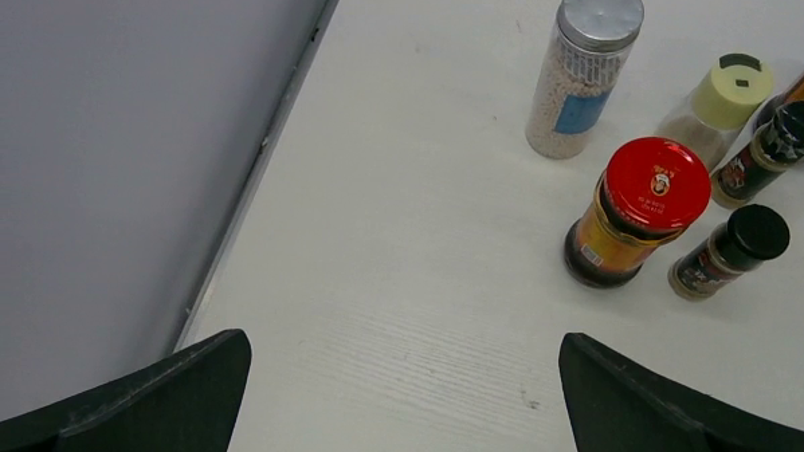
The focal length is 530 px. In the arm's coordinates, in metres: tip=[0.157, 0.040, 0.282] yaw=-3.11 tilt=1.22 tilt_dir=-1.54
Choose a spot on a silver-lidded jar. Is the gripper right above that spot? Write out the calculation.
Silver-lidded jar: at (600, 11)
Where the gripper would land: (423, 418)
Gap right in the image ≈ 0.120 m
Gap up in the image ≈ 0.250 m
Image right, in the arm's axes = (cos(yaw), sin(yaw)) = (cos(-3.11), sin(-3.11)) = (-1.000, -0.032)
Image up, in the arm's axes = (-sin(yaw), cos(yaw)) = (0.032, -1.000)
Move = gap right × image right + gap up × image up = 0.120 × (-1.000, -0.032) + 0.250 × (0.032, -1.000) = (-0.112, -0.254) m
New position = tip + move = (0.157, 0.040) + (-0.112, -0.254) = (0.045, -0.214) m
Length of the move = √((-0.112)² + (-0.254)²) = 0.278 m
Lined up (within 0.02 m)? 0.278 ≥ 0.02, so no
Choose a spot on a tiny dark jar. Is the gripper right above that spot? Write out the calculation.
Tiny dark jar: at (753, 238)
Where the gripper would land: (423, 418)
Gap right in the image ≈ 0.220 m
Gap up in the image ≈ 0.107 m
Image right, in the arm's axes = (cos(yaw), sin(yaw)) = (cos(-3.11), sin(-3.11)) = (-1.000, -0.032)
Image up, in the arm's axes = (-sin(yaw), cos(yaw)) = (0.032, -1.000)
Move = gap right × image right + gap up × image up = 0.220 × (-1.000, -0.032) + 0.107 × (0.032, -1.000) = (-0.217, -0.114) m
New position = tip + move = (0.157, 0.040) + (-0.217, -0.114) = (-0.060, -0.074) m
Length of the move = √((-0.217)² + (-0.114)²) = 0.245 m
Lined up (within 0.02 m)? 0.245 ≥ 0.02, so no
